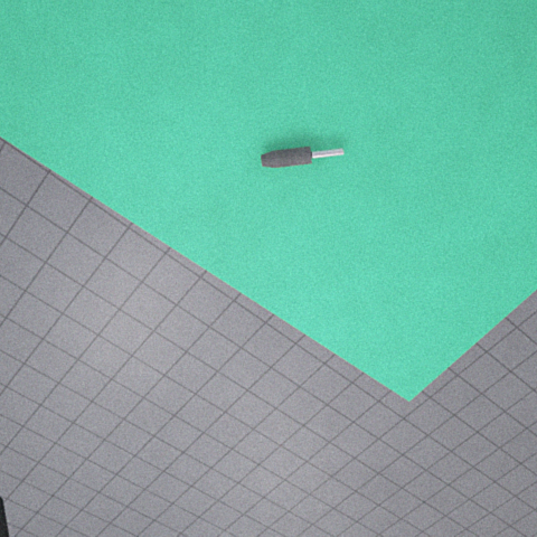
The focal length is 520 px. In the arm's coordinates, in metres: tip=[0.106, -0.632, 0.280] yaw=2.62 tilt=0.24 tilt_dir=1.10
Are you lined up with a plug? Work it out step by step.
Plug: at (295, 157)
Where the gripper would land: (289, 144)
Offset right in the picture ≈ 0.004 m
Offset up in the picture ≈ -0.005 m
Picture right, in the arm's axes = (cos(yaw), sin(yaw)) = (cos(2.62), sin(2.62)) = (-0.867, 0.498)
Picture up, in the arm's axes = (-sin(yaw), cos(yaw)) = (-0.498, -0.867)
Move = offset right × picture right + offset up × picture up = 0.004 × (-0.867, 0.498) + (-0.005) × (-0.498, -0.867) = (-0.001, 0.006) m
New position = tip + move = (0.106, -0.632) + (-0.001, 0.006) = (0.105, -0.626) m
Length of the move = √((-0.001)² + 0.006²) = 0.006 m
Lined up (within 0.02 m)? 0.006 < 0.02, so yes
